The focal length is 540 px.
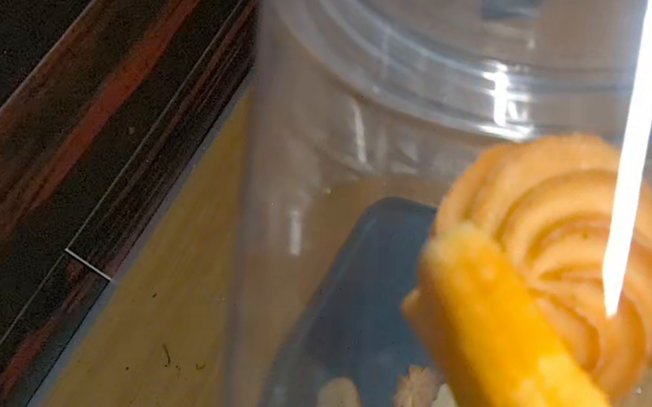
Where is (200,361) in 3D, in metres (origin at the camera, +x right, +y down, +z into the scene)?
(-0.107, 0.137, 0.535)

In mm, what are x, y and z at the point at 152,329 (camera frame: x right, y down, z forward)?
(-156, 118, 584)

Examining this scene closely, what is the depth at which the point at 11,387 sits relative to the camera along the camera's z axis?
599 mm

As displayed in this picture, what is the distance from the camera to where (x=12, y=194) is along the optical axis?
23.36 inches

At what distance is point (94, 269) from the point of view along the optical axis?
0.656 meters

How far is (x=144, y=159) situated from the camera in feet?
2.281

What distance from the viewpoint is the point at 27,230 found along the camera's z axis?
605mm

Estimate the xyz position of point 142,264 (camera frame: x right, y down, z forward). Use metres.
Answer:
(-0.176, 0.065, 0.643)

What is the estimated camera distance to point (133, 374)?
0.562 metres

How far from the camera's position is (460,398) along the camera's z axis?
2.05 inches

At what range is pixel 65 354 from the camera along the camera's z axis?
2.019ft

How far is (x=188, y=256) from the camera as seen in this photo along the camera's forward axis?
2.041ft
